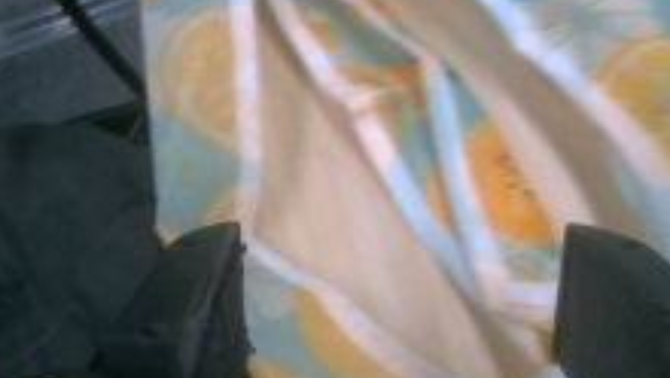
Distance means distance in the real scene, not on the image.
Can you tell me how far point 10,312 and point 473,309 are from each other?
16.0 cm

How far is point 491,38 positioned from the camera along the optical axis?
20.9 cm

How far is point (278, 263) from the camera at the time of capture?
0.173 metres

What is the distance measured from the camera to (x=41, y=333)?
0.727 feet

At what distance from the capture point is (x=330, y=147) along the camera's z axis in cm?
19.6

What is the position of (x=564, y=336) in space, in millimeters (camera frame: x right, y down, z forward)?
(34, 22, 97)

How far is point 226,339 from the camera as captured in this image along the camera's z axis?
8.6 cm

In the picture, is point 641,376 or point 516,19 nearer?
point 641,376

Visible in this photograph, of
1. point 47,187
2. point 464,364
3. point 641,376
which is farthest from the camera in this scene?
point 47,187

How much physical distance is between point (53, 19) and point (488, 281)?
1255 mm

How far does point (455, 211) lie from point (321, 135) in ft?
0.156

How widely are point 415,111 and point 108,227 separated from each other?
0.122 metres

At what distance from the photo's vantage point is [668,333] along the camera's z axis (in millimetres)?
72

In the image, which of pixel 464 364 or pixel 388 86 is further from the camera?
pixel 388 86

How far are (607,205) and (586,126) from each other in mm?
26

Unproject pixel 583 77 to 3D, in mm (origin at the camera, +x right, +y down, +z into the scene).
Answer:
(72, -32, 193)

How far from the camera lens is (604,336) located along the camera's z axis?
8.6 cm

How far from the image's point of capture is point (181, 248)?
0.299 feet

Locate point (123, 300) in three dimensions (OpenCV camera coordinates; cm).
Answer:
(-7.0, 3.7, 21.9)

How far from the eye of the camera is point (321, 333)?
0.163m

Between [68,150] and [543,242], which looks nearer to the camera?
[543,242]

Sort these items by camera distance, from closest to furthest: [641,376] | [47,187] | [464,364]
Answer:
[641,376], [464,364], [47,187]

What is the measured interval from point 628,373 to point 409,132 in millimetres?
122
